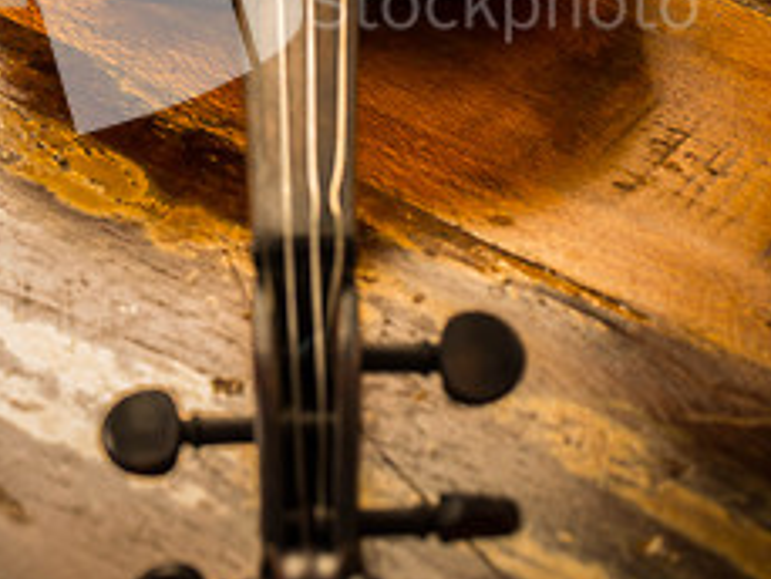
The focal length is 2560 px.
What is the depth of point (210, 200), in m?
0.63
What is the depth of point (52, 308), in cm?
60.9
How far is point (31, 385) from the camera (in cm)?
59.4
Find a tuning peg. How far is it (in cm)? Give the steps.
Position in the image: (459, 358)
Endpoints: (365, 358), (523, 358)
Apparent size = 523 - 365 = 158 px
True size ~ 3.2 cm
Depth = focal length * true size / apparent size = 2560 * 3.2 / 158 = 51.8 cm
